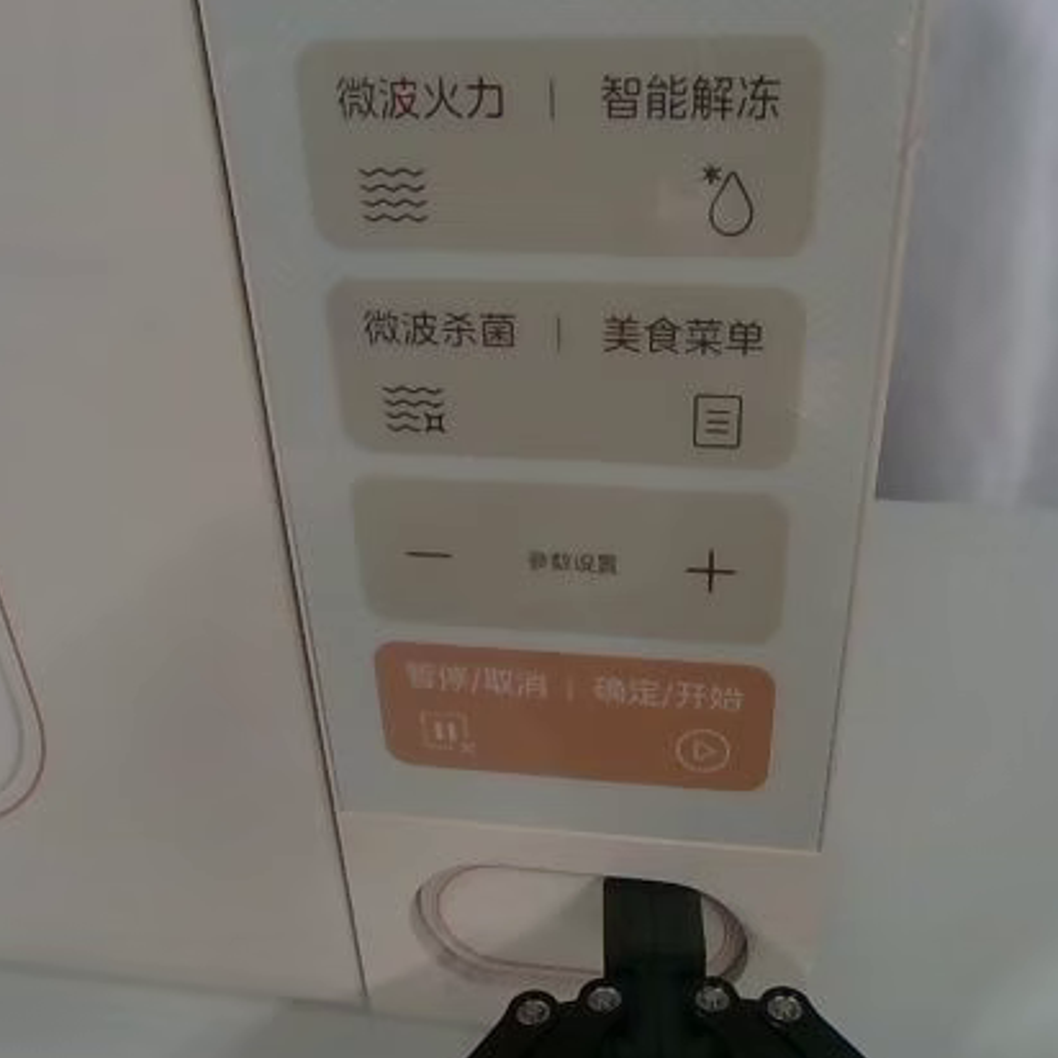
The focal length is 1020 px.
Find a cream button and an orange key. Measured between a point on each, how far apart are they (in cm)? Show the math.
Cream button: pixel (512, 915), depth ≈ 17.4 cm
Orange key: pixel (571, 722), depth ≈ 15.1 cm
Gap in the image plane ≈ 3.9 cm
Depth gap = 17.4 - 15.1 = 2.3 cm
Straight-line distance = √(gap in the image plane² + depth gap²) = √(3.9² + 2.3²) = 4.5 cm
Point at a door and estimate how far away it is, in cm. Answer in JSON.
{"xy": [24, 442], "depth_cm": 14.2}
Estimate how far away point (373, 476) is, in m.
0.14
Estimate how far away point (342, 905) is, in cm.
17.9
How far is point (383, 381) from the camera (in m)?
0.13
